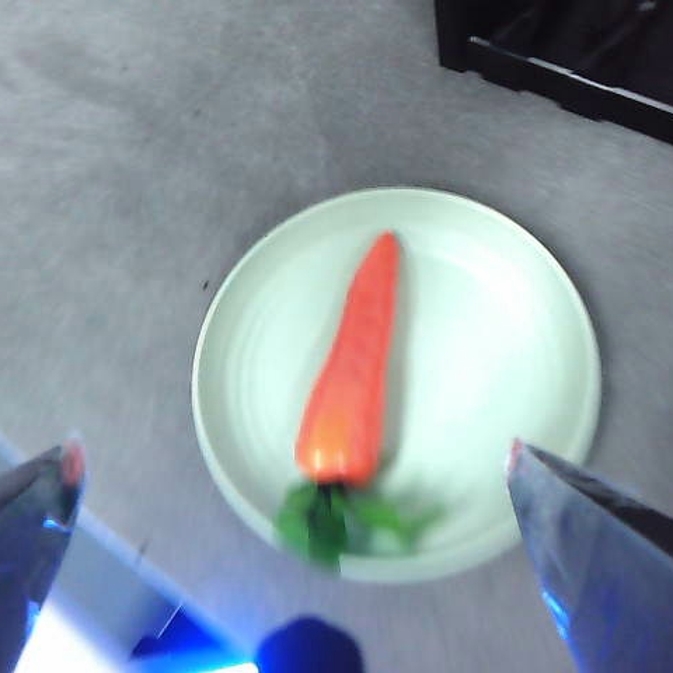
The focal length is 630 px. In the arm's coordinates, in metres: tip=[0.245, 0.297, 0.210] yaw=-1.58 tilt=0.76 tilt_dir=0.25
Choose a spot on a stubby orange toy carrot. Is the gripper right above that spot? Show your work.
Stubby orange toy carrot: pixel (338, 442)
Going straight down, the gripper lands at: (391, 524)
Gap right in the image ≈ -0.019 m
Gap up in the image ≈ 0.034 m
Image right, in the arm's axes = (cos(yaw), sin(yaw)) = (cos(-1.58), sin(-1.58)) = (-0.009, -1.000)
Image up, in the arm's axes = (-sin(yaw), cos(yaw)) = (1.000, -0.009)
Move = gap right × image right + gap up × image up = -0.019 × (-0.009, -1.000) + 0.034 × (1.000, -0.009) = (0.034, 0.019) m
Goal = tip + move = (0.245, 0.297) + (0.034, 0.019) = (0.279, 0.316) m
Distance to move = √(0.034² + 0.019²) = 0.039 m
Lined up (within 0.02 m)? 0.039 ≥ 0.02, so no
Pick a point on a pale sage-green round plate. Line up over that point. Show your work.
Pale sage-green round plate: pixel (494, 356)
Going straight down, the gripper lands at: (391, 524)
Gap right in the image ≈ 0.056 m
Gap up in the image ≈ 0.081 m
Image right, in the arm's axes = (cos(yaw), sin(yaw)) = (cos(-1.58), sin(-1.58)) = (-0.009, -1.000)
Image up, in the arm's axes = (-sin(yaw), cos(yaw)) = (1.000, -0.009)
Move = gap right × image right + gap up × image up = 0.056 × (-0.009, -1.000) + 0.081 × (1.000, -0.009) = (0.080, -0.057) m
Goal = tip + move = (0.245, 0.297) + (0.080, -0.057) = (0.325, 0.240) m
Distance to move = √(0.080² + (-0.057)²) = 0.098 m
Already lined up (within 0.02 m)? 0.098 ≥ 0.02, so no
